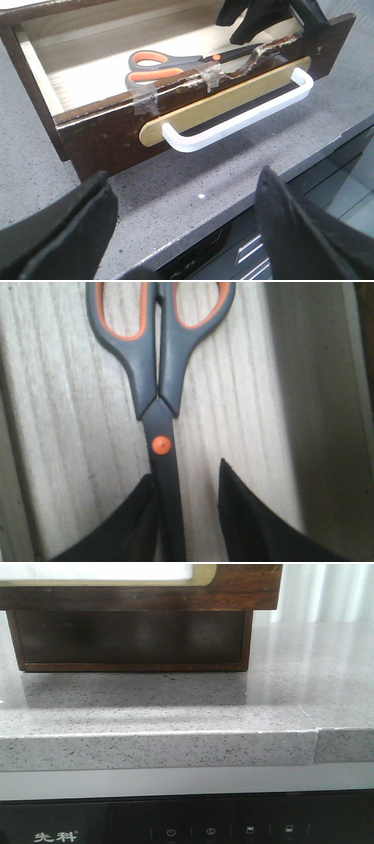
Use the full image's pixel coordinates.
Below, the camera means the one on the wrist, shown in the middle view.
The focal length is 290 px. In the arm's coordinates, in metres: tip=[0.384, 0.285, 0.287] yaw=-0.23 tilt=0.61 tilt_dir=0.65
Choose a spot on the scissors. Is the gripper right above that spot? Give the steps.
Scissors: at (158, 392)
Where the gripper would land: (163, 483)
Error right in the picture ≈ -0.003 m
Error up in the picture ≈ 0.048 m
Picture right, in the arm's axes = (cos(yaw), sin(yaw)) = (cos(-0.23), sin(-0.23)) = (0.974, -0.228)
Picture up, in the arm's axes = (-sin(yaw), cos(yaw)) = (0.228, 0.974)
Move = error right × picture right + error up × picture up = -0.003 × (0.974, -0.228) + 0.048 × (0.228, 0.974) = (0.008, 0.047) m
Goal = tip + move = (0.384, 0.285) + (0.008, 0.047) = (0.392, 0.332) m
Distance to move = √(0.008² + 0.047²) = 0.048 m
Lined up (within 0.02 m)? 0.048 ≥ 0.02, so no
